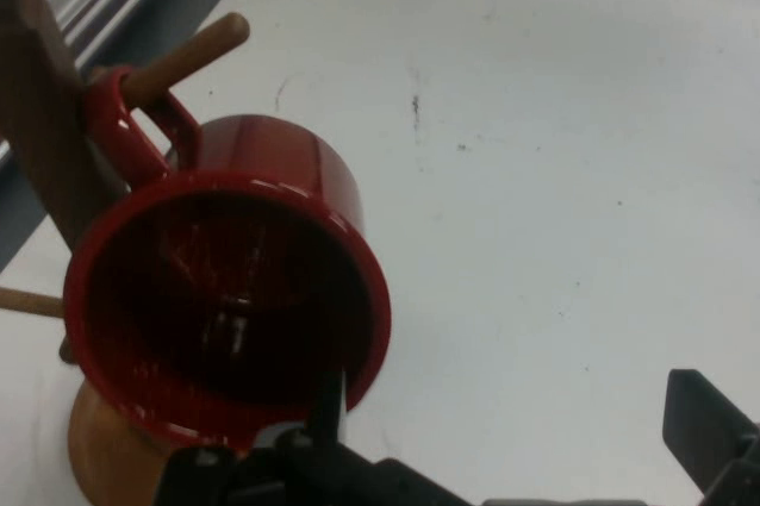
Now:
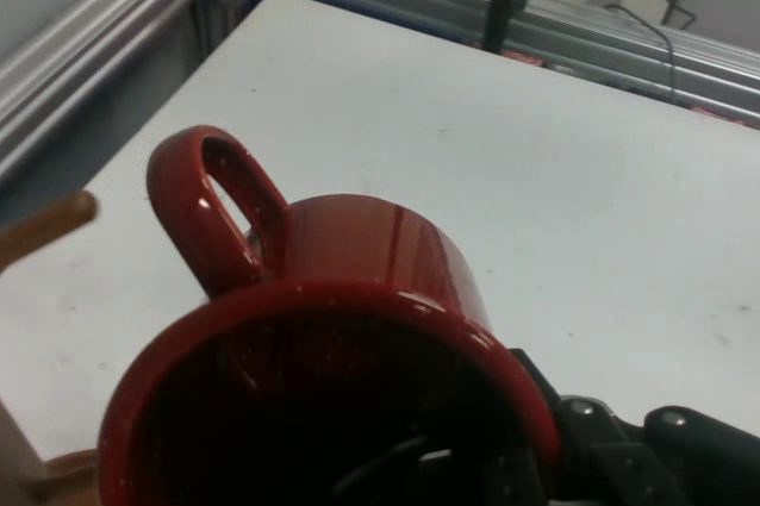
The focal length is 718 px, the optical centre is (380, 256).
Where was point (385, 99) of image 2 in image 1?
out of view
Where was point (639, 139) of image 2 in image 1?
[685, 17]
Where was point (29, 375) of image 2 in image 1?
hidden
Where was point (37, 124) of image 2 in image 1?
[102, 28]
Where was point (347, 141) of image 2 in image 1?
[396, 31]
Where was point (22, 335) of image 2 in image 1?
hidden
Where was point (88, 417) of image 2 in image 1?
hidden
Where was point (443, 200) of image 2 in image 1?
[493, 84]
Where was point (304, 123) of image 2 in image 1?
[353, 15]
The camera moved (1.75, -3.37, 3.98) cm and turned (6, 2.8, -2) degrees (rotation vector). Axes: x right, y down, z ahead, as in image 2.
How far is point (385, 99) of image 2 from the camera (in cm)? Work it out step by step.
Match in image 1: out of view, so can't triangulate
Depth: about 70.8 cm
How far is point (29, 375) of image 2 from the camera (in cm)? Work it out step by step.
Match in image 1: hidden, so can't triangulate
Depth: about 48.1 cm
